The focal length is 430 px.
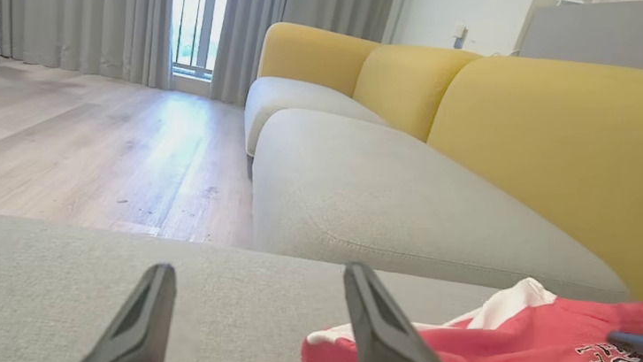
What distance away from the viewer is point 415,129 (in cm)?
181.2

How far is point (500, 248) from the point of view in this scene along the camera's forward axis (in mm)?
685

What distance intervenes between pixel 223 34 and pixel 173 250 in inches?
133.24

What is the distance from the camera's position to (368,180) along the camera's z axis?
0.814 meters

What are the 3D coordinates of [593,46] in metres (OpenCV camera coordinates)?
(0.823, -0.403, 1.494)

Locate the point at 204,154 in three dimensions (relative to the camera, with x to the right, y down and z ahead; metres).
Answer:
(-0.548, -0.127, 2.013)

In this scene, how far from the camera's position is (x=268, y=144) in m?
1.265

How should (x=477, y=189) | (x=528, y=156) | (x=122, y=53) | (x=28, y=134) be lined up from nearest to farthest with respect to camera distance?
1. (x=477, y=189)
2. (x=528, y=156)
3. (x=28, y=134)
4. (x=122, y=53)

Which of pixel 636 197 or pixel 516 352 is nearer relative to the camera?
pixel 516 352

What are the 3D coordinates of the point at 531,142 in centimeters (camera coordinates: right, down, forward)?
(50.4, -8.9, 115.2)

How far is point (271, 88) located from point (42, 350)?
2008 millimetres

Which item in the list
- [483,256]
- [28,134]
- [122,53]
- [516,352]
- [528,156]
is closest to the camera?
[516,352]

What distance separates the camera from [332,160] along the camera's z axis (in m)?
0.917

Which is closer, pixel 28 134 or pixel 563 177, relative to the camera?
pixel 563 177

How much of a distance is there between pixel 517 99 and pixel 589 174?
37.3 cm

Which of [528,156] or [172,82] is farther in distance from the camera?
[172,82]

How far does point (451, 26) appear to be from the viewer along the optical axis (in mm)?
2500

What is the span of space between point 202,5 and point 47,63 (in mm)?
1315

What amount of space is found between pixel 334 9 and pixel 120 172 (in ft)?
8.321

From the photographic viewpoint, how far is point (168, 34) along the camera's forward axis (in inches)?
133.82

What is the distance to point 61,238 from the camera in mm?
346

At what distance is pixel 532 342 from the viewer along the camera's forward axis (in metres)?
0.310

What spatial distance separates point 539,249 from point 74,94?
2677 mm
